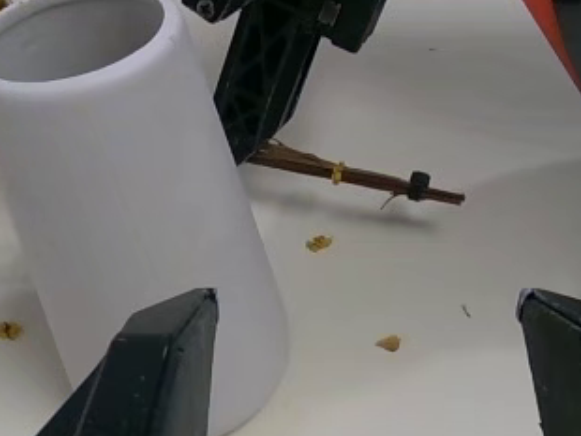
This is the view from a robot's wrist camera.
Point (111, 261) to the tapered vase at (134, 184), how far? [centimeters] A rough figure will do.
2
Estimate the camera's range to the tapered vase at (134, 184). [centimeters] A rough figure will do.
18
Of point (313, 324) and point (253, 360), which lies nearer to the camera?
point (253, 360)
